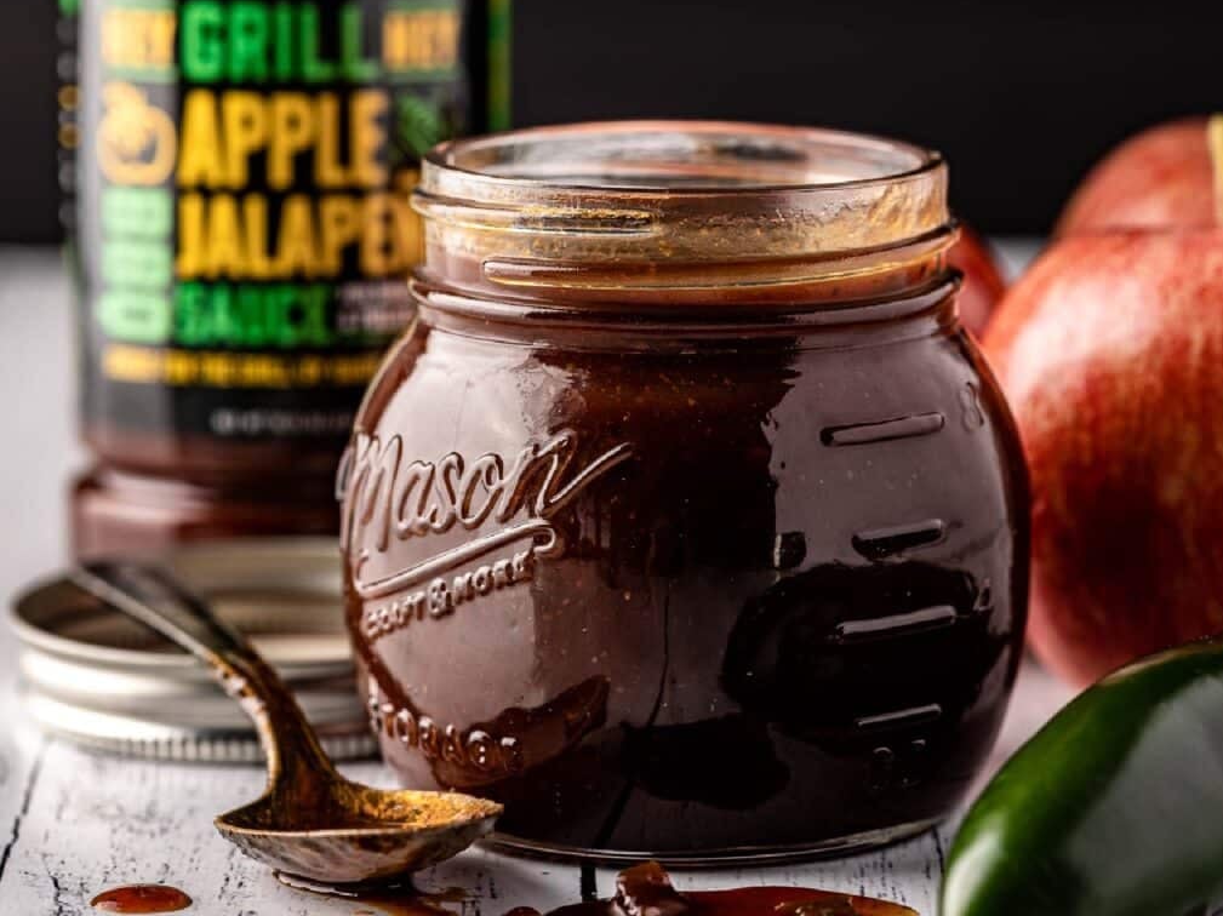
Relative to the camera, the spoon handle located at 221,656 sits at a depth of 48.8 cm.
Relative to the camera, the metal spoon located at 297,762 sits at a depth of 46.6 cm.
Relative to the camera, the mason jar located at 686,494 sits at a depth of 43.1 cm.
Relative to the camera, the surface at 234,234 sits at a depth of 55.0 cm.
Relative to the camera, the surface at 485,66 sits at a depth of 56.8 cm.
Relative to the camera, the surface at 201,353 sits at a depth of 55.5 cm.
